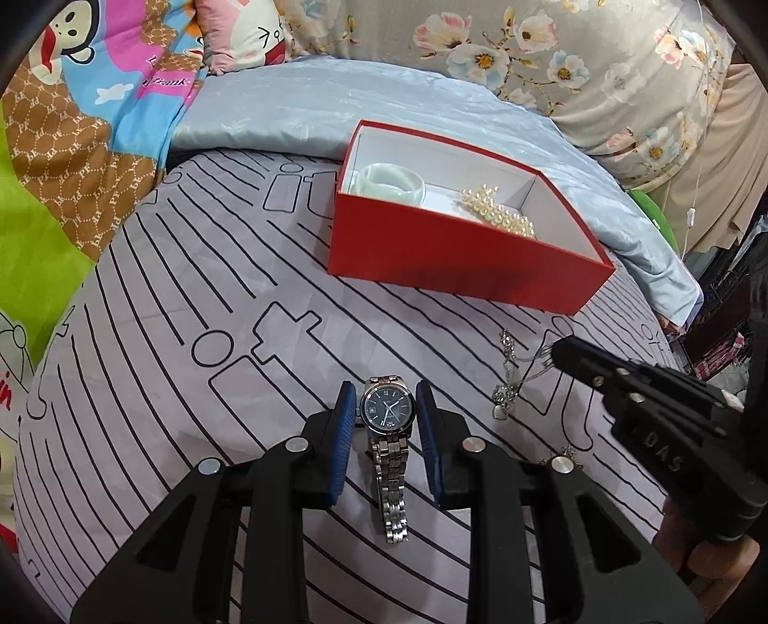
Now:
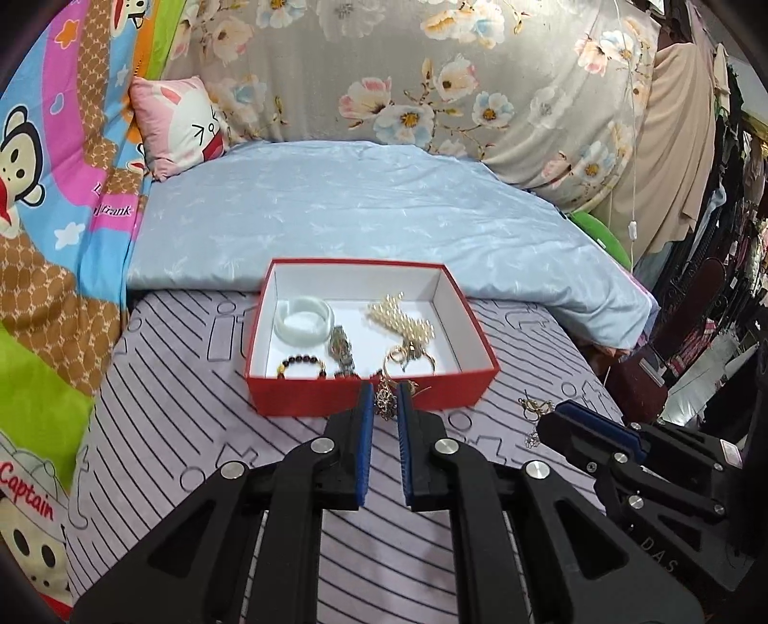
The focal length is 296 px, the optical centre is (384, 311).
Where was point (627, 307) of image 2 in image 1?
[681, 285]
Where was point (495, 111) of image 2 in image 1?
[570, 72]
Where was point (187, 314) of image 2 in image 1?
[242, 169]
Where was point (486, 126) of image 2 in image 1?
[559, 84]
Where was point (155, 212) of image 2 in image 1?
[211, 91]
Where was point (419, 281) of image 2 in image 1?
[512, 183]
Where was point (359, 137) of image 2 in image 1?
[430, 68]
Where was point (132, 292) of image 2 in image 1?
[176, 151]
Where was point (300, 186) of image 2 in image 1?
[374, 90]
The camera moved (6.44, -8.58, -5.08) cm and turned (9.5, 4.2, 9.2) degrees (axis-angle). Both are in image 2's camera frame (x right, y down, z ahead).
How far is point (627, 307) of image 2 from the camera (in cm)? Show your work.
Same point in image 1: (681, 285)
Lens distortion: too large to triangulate
Depth by eye ≈ 53.2 cm
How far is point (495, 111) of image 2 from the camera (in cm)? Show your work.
Same point in image 1: (570, 72)
Lens distortion: too large to triangulate
Depth by eye ≈ 88.3 cm
